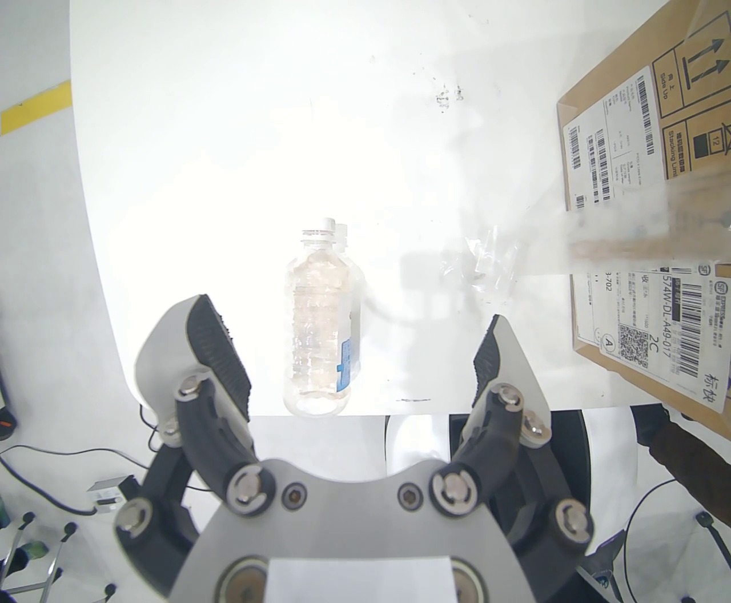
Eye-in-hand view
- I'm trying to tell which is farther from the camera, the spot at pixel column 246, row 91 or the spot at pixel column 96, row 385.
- the spot at pixel column 96, row 385
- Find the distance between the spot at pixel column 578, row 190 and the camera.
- 23.2 centimetres
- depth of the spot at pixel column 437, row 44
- 23.6 centimetres
